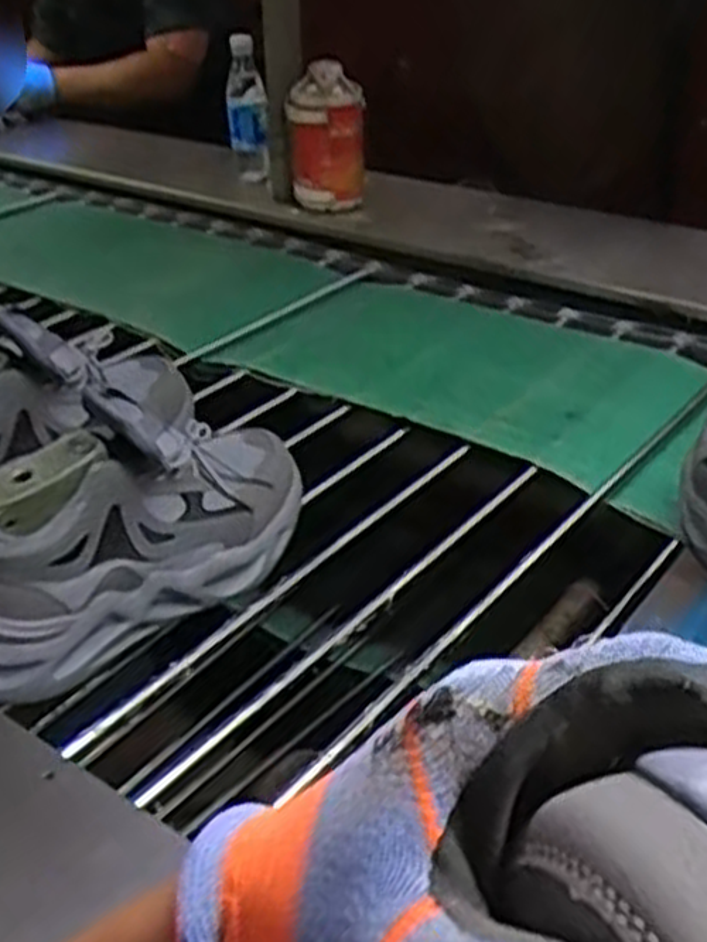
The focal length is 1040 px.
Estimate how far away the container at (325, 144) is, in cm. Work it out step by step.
Edges: (325, 58), (325, 211)
Actual span ≈ 19.7 cm
Apparent span = 211 - 58 = 153 px
Depth = focal length * actual span / apparent span = 1040 * 19.7 / 153 = 133.9 cm
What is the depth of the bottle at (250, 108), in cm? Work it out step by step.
Edges: (244, 32), (249, 182)
Actual span ≈ 20.8 cm
Apparent span = sqrt((249 - 244)^2 + (182 - 32)^2) = 150 px
Depth = focal length * actual span / apparent span = 1040 * 20.8 / 150 = 144.2 cm
